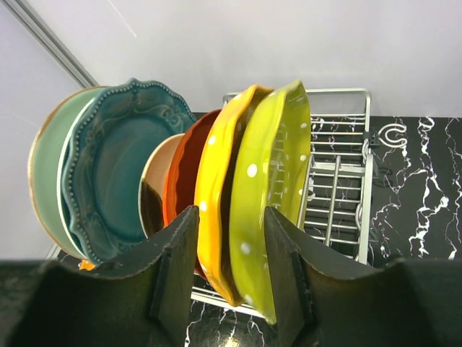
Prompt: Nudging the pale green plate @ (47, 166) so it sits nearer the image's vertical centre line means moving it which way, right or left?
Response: right

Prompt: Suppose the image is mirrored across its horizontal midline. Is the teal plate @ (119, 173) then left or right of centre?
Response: left

